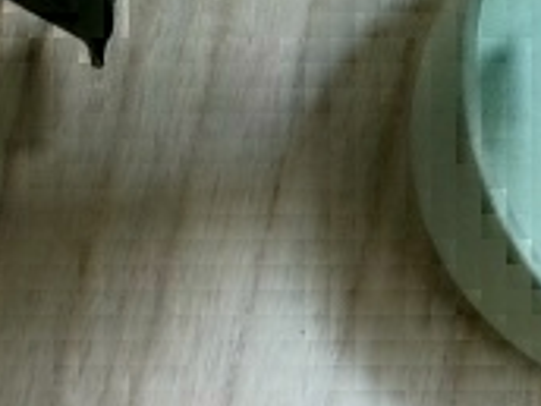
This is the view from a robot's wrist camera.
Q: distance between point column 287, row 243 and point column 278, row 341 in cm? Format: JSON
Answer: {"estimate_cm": 2.0}
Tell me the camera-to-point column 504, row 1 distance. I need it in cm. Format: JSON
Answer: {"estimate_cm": 21.6}
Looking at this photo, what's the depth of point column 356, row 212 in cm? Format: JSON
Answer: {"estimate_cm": 20.8}
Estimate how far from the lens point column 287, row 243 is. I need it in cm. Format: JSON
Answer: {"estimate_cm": 20.4}
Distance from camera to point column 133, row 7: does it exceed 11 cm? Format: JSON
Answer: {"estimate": true}
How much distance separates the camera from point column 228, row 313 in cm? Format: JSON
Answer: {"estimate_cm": 19.9}
